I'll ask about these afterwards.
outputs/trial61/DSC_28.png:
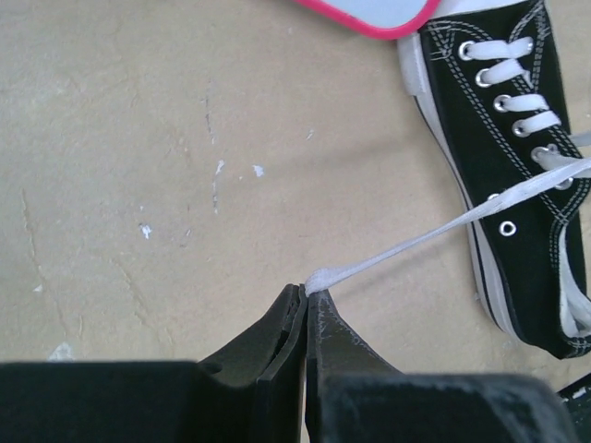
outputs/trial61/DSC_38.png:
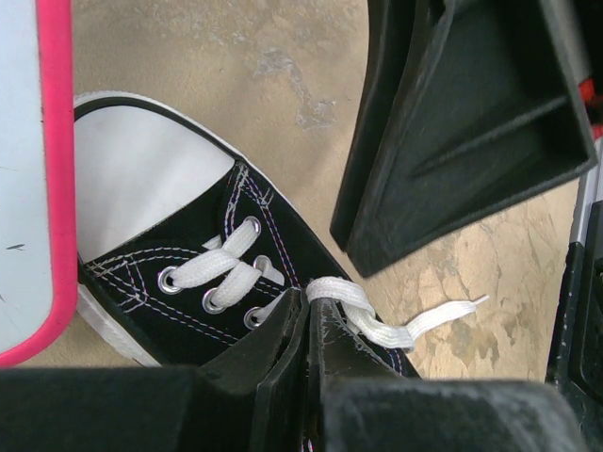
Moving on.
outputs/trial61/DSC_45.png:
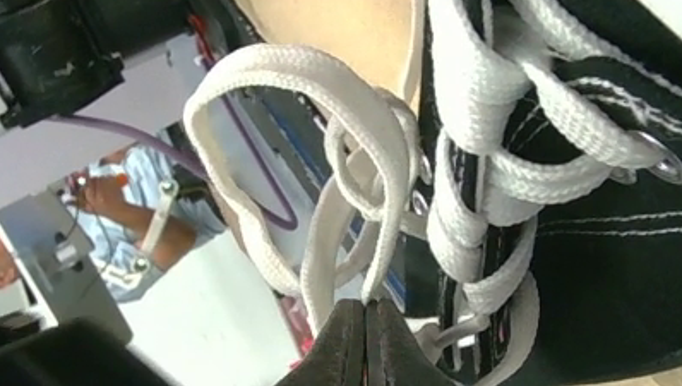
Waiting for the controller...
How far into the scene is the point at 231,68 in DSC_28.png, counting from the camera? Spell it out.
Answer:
two hundred twenty-five millimetres
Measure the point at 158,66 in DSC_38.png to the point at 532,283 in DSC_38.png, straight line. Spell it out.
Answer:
two hundred ninety-seven millimetres
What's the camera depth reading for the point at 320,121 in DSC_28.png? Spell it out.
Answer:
two hundred thirty-three millimetres
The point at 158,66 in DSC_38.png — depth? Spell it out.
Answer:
two hundred five millimetres
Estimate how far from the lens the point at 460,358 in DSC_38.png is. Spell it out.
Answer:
two hundred forty-two millimetres
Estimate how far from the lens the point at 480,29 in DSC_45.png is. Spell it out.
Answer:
ninety-one millimetres
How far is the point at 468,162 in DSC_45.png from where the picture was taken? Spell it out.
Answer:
one hundred nine millimetres
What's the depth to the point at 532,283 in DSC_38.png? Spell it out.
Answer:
three hundred three millimetres
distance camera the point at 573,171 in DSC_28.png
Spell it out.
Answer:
one hundred eighty-six millimetres
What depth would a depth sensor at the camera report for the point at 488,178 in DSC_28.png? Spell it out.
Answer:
two hundred fourteen millimetres
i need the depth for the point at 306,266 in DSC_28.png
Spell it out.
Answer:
two hundred forty millimetres
